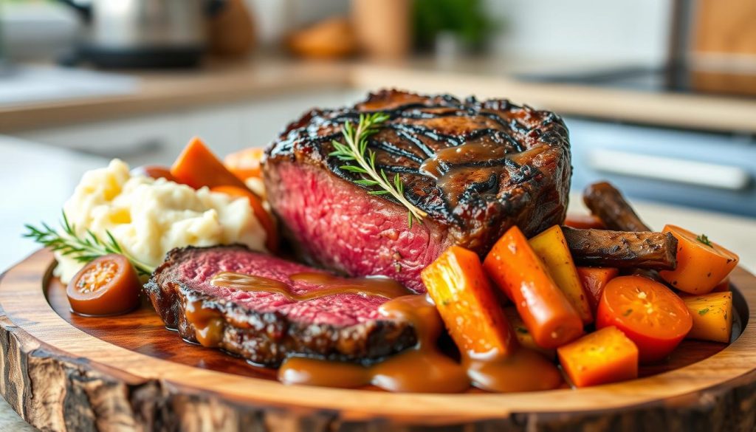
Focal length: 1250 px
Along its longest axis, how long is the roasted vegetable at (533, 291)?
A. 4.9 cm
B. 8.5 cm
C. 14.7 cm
A
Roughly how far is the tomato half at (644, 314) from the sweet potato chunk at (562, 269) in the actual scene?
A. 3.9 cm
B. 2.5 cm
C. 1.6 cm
A
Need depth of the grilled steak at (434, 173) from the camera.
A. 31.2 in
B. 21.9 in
B
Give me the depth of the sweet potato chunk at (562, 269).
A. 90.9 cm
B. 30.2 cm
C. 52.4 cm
C
